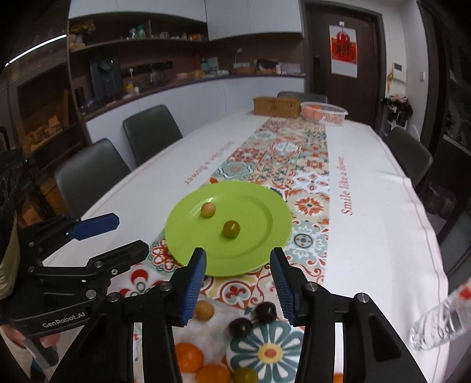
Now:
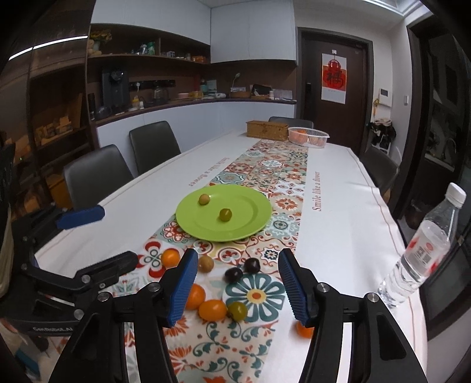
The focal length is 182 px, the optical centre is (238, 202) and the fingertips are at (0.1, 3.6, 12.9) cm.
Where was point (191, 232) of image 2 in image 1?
[183, 259]
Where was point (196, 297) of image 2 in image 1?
[193, 359]
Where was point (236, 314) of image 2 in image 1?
[242, 381]
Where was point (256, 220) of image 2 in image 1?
[271, 236]
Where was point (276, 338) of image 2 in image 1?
out of view
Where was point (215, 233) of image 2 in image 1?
[216, 261]
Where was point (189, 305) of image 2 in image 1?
[184, 369]
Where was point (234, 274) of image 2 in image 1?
[242, 329]
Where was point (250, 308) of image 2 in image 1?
[261, 370]
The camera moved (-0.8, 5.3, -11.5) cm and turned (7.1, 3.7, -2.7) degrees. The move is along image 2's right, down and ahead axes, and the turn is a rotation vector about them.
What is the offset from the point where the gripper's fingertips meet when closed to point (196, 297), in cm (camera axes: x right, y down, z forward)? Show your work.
In image 1: (193, 359)
Lens distortion: too large to triangulate
Depth by eye ≈ 22.0 cm
Right of the camera ≈ -5.8 cm
Down from the camera ≈ 12.9 cm
Offset = (right, down, depth) − fingertips = (-5.8, 12.9, 22.0) − (0.1, 3.6, 12.9) = (-5.9, 9.3, 9.1) cm
Between the fingers? no
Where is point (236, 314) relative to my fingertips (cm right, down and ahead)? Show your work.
In image 1: (242, 381)
Lens distortion: too large to triangulate
Depth by eye ≈ 20.8 cm
Right of the camera ≈ -0.3 cm
Down from the camera ≈ 14.7 cm
Offset = (right, down, depth) − fingertips = (-0.3, 14.7, 20.8) − (0.1, 3.6, 12.9) = (-0.4, 11.1, 7.9) cm
Between the fingers? no
